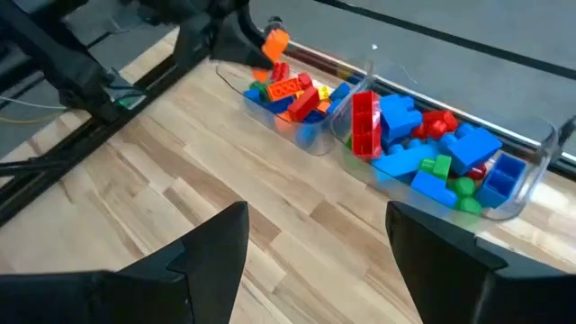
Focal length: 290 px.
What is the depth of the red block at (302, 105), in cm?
51.9
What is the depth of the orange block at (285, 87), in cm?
59.8
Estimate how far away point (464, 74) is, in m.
1.695
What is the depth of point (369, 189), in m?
0.477
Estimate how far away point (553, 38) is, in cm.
171.8
